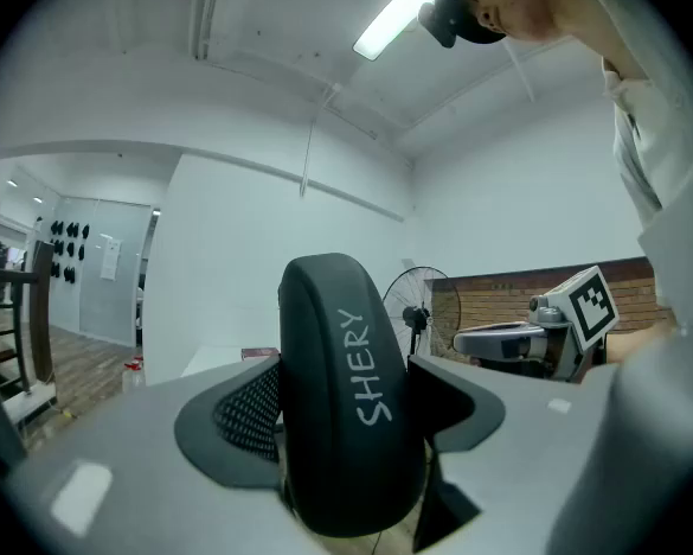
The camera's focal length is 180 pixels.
The black rounded case is how far from the camera? (Use missing if it's out of view.)
Roughly 9.6 centimeters.
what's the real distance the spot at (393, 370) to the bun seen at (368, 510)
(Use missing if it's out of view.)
missing
Find the distance between the spot at (269, 292) and the camera.
Approximately 120.2 centimeters.
